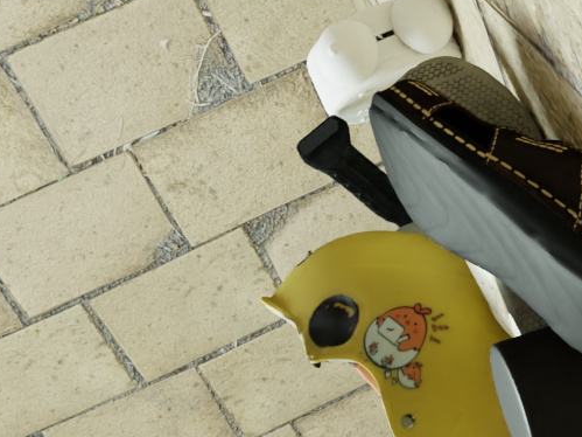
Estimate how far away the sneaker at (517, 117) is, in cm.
72.9
